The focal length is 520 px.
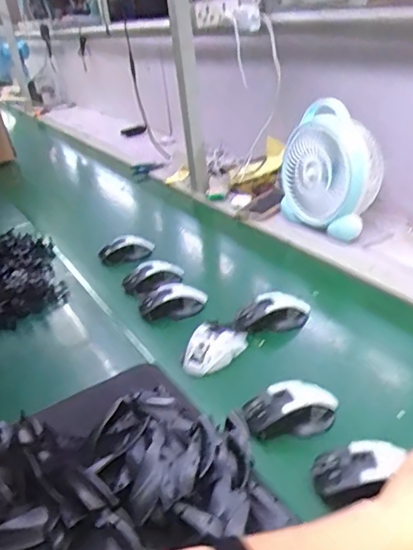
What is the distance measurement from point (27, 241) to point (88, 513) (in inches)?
32.19

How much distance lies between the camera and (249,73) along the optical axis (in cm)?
141.6

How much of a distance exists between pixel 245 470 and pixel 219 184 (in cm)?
103.9

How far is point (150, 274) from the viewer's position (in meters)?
0.99

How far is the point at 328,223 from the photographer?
3.579 feet

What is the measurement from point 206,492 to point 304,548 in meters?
0.22

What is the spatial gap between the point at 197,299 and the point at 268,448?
344mm

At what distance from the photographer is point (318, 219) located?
3.645 feet

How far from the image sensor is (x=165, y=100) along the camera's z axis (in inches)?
87.62

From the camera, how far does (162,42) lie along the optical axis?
82.62 inches

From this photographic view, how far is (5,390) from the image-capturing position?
81.3 centimetres

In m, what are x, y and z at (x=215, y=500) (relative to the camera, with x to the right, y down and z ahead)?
(0.009, 0.220, 0.503)

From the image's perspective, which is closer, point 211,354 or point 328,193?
point 211,354

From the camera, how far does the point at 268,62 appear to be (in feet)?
4.68

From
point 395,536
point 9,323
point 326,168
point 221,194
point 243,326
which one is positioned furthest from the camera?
point 221,194

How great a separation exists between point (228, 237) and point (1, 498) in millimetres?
955

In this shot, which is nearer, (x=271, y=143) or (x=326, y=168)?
(x=326, y=168)

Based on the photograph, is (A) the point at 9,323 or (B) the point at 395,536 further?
(A) the point at 9,323

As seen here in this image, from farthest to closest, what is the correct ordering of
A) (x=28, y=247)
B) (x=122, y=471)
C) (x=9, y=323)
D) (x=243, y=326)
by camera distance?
(x=28, y=247) > (x=9, y=323) > (x=243, y=326) > (x=122, y=471)

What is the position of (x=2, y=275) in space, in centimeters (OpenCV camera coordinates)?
(-40.4, 0.1, 103.4)

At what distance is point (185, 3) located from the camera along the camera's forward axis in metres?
1.28

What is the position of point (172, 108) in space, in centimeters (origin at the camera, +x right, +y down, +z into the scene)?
(-14.8, -72.3, 229.6)

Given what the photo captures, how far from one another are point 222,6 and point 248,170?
0.46 meters
